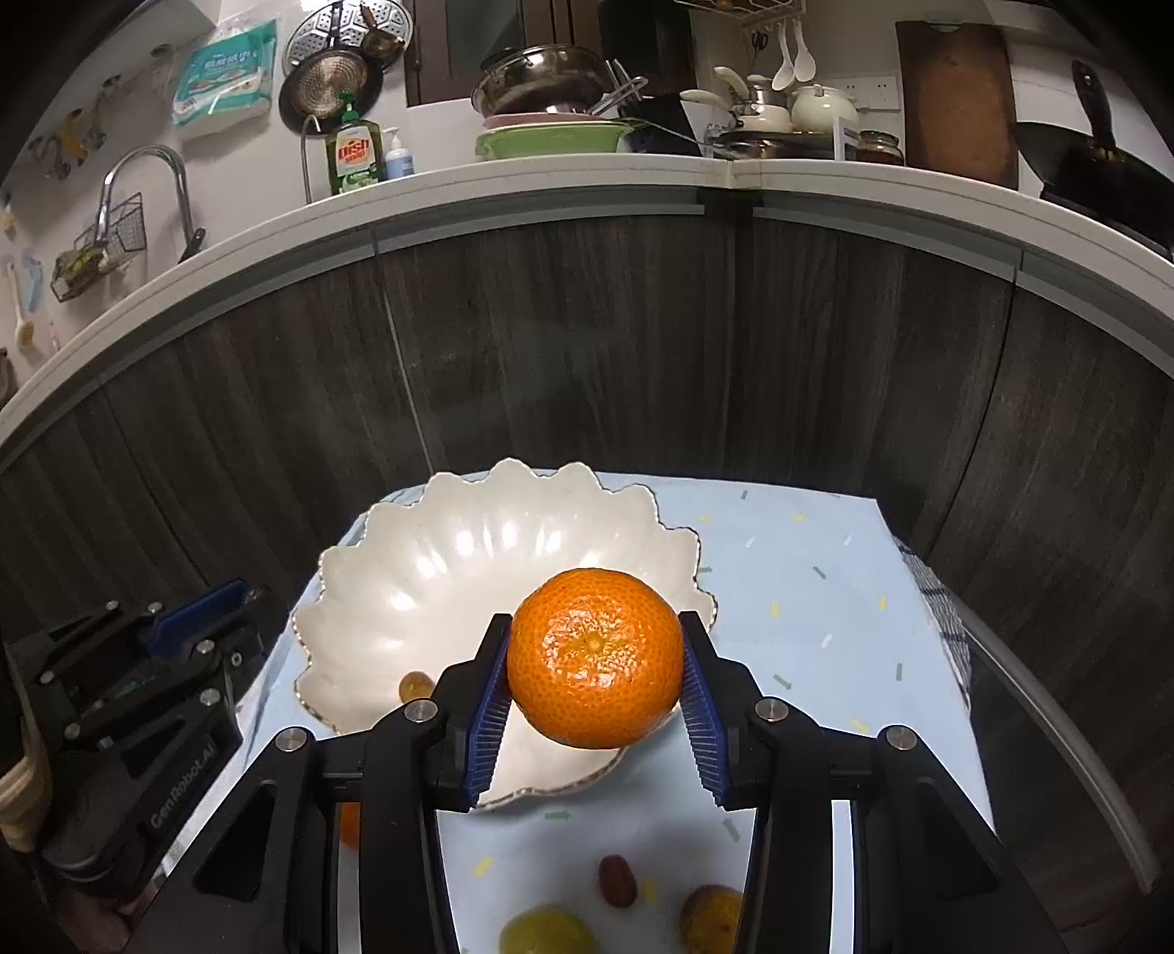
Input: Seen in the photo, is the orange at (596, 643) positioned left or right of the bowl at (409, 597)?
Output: right
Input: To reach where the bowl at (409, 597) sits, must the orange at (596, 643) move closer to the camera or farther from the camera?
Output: farther
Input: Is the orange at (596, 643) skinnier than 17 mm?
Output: nope
